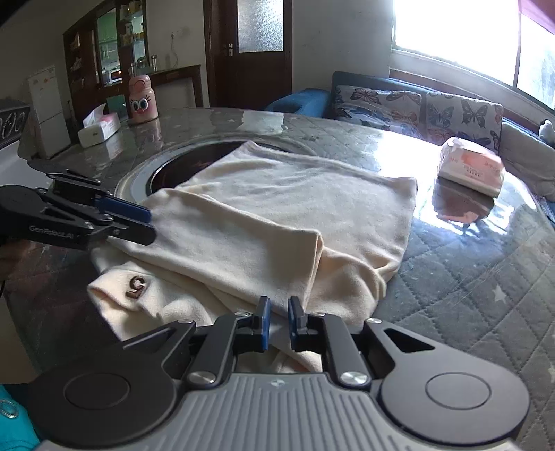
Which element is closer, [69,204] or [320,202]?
[69,204]

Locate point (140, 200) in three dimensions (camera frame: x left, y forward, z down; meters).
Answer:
(0.191, 0.321, -0.056)

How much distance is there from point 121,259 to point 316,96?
1620mm

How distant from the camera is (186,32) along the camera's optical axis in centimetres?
179.7

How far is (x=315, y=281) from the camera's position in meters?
0.193

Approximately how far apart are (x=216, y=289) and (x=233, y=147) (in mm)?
333

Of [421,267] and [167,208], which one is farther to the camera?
[167,208]

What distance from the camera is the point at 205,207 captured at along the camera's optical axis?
0.844ft

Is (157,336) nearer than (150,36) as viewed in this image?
Yes

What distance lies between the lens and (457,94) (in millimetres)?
1548

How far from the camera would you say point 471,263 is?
0.218m

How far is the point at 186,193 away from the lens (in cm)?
27.1

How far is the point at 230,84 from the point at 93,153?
2217 millimetres

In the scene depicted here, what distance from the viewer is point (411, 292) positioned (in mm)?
196

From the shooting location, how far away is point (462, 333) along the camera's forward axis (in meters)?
0.161

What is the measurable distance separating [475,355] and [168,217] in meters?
0.312

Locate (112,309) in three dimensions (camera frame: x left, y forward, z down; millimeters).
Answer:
(127, 165, 53)
